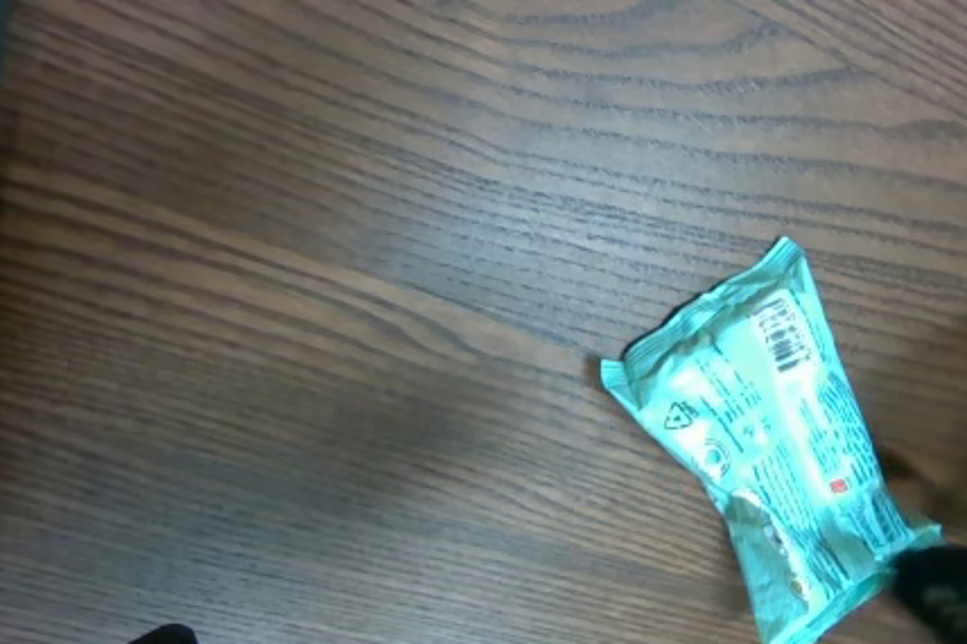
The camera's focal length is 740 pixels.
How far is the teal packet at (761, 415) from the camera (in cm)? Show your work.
True size ≈ 13.0 cm
Opposite edges: (693, 301), (869, 597)
Size in pixels = √((869 − 693)² + (597 − 301)²) = 344 px
Distance from the camera = focal length × true size ÷ size in pixels = 740 × 13.0 ÷ 344 = 28.0 cm
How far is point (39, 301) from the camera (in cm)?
21.1
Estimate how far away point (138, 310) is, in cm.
21.7
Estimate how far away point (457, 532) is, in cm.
25.5
